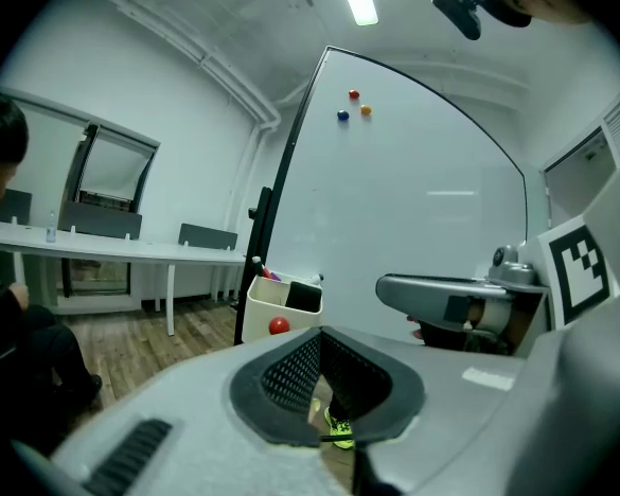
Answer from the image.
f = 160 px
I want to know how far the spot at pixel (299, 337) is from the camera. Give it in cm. The spot at pixel (299, 337) sits 9.1 cm from the camera.
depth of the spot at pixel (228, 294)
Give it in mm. Seen from the camera, the spot at pixel (228, 294) lies at a depth of 2314 mm.
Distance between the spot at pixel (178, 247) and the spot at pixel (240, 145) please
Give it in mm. The spot at pixel (240, 145) lies at a distance from the spot at pixel (178, 247) of about 1617 mm.
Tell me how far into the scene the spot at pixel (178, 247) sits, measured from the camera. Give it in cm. Measured from the camera, the spot at pixel (178, 247) is 144.6 cm away.
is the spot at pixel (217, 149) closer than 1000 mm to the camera No.
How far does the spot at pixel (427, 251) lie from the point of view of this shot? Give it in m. The camera is separated from the spot at pixel (427, 251) by 0.349 m.
